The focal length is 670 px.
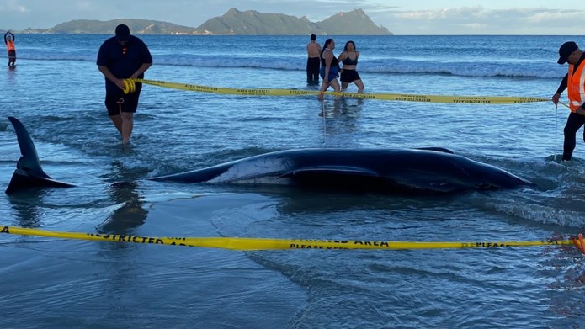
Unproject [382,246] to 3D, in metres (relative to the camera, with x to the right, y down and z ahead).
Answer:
(0.55, 0.50, 4.09)

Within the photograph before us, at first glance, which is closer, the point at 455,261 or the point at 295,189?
the point at 455,261

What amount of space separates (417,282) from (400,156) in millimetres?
3022

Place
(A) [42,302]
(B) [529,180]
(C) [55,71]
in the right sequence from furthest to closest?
(C) [55,71] > (B) [529,180] > (A) [42,302]

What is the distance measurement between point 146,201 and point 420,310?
3.80 meters

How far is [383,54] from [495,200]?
62.1 m

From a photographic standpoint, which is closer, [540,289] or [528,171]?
[540,289]

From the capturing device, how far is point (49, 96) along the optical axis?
1940cm

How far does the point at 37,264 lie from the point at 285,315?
213cm

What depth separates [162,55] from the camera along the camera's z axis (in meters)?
49.2

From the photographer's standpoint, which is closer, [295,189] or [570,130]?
[295,189]

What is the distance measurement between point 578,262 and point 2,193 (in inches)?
236

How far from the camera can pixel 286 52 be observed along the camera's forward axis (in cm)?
6799

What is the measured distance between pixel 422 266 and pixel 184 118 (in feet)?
33.8

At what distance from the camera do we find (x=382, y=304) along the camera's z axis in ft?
14.4

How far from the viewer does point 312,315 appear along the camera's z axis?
4223 millimetres

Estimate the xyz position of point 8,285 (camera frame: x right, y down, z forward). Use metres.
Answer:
(-2.01, 0.86, 4.67)

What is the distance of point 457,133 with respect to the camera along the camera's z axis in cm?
1279

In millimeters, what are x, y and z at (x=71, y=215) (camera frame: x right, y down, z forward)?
(-2195, 511, 6578)

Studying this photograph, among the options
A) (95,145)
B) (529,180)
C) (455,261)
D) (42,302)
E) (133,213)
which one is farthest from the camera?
(95,145)

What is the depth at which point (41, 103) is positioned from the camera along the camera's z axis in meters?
17.2

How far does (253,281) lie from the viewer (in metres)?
4.83

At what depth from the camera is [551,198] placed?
7.37 m
